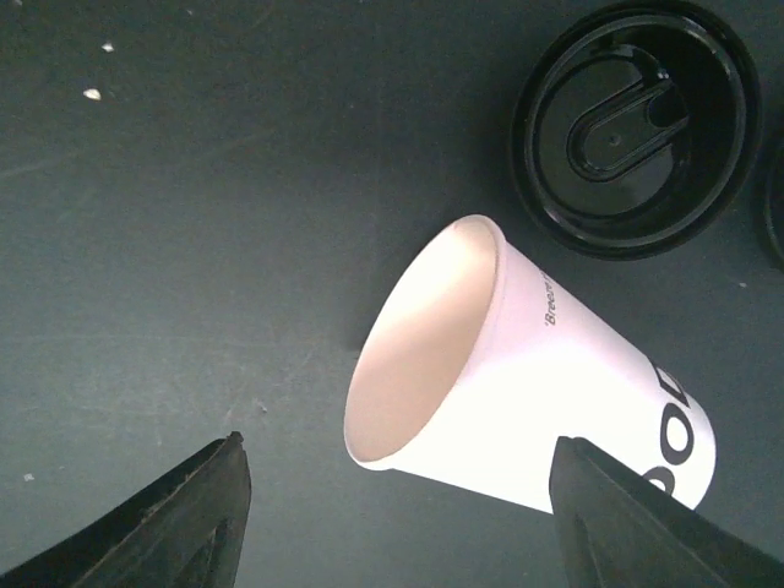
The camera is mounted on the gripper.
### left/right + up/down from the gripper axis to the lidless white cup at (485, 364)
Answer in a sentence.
To point right at the lidless white cup at (485, 364), I need to shift 2.1 cm to the right and 0.6 cm up.

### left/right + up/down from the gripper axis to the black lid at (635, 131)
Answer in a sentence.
To point right at the black lid at (635, 131), I need to shift 9.4 cm to the right and 4.8 cm up.

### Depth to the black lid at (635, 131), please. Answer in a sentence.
The range from the camera to the black lid at (635, 131) is 19.0 cm.

